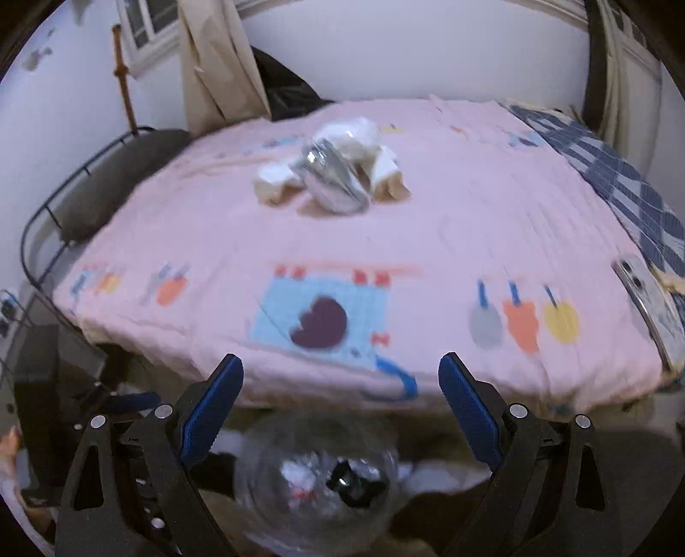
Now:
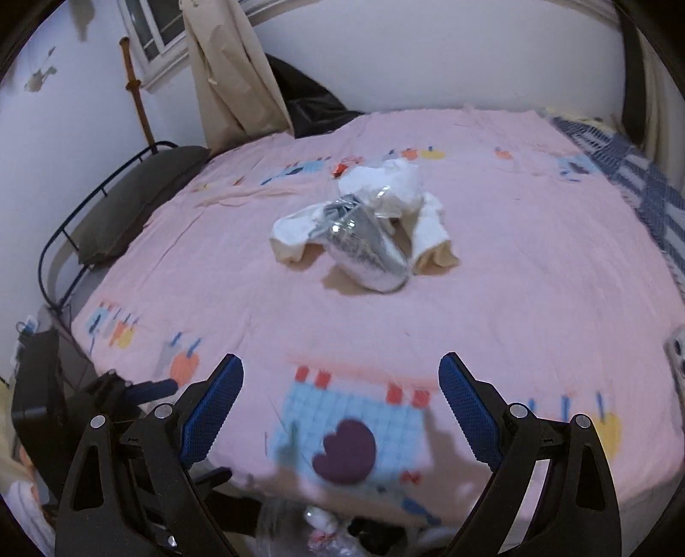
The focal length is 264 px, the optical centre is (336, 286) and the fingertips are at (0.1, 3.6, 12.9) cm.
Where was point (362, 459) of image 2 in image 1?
[336, 328]
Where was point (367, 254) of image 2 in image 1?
[335, 181]
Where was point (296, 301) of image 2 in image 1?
[275, 226]
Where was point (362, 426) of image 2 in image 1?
[334, 302]
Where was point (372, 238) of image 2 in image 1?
[340, 171]
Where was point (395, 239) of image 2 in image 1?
[358, 177]
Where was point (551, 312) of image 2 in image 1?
[494, 228]
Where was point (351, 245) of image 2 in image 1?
[323, 175]
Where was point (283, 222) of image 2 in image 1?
[265, 168]
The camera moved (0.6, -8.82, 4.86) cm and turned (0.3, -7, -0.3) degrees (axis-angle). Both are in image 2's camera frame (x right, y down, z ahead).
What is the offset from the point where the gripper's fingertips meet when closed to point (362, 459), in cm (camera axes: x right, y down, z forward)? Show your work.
Match in image 1: (336, 328)
Lens distortion: too large to triangulate
Estimated depth: about 15.8 cm
Right of the camera: about 1.9 cm
Down from the camera: about 12.4 cm
From the fingertips = (right, down, depth) - fingertips = (1.9, 12.4, 15.8) - (0.1, 3.6, 12.9) = (1.8, 8.8, 2.9) cm
Between the fingers? no
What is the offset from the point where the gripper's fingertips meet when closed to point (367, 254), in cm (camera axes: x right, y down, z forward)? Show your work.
Match in image 1: (335, 181)
Lens distortion: too large to triangulate
Estimated depth: about 22.5 cm
Right of the camera = (x - centre x) * depth / focal length = (367 - 336) * 22.5 / 264 = 2.6 cm
Down from the camera = (y - centre y) * depth / focal length = (254 - 286) * 22.5 / 264 = -2.7 cm
From the fingertips = (right, down, depth) - fingertips = (2.6, -2.7, 22.5) - (0.1, 3.6, 12.9) = (2.5, -6.3, 9.6) cm
Between the fingers? no
